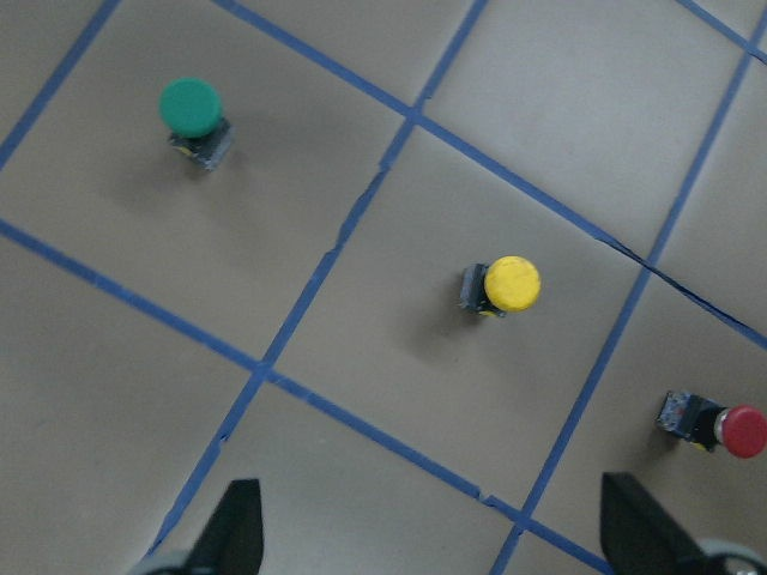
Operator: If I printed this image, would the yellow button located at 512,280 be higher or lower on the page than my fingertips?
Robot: higher
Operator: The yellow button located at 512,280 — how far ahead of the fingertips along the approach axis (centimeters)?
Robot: 22.0 centimeters
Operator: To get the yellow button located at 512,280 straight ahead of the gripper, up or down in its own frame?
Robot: up
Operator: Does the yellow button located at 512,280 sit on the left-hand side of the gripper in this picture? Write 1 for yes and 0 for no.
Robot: 0
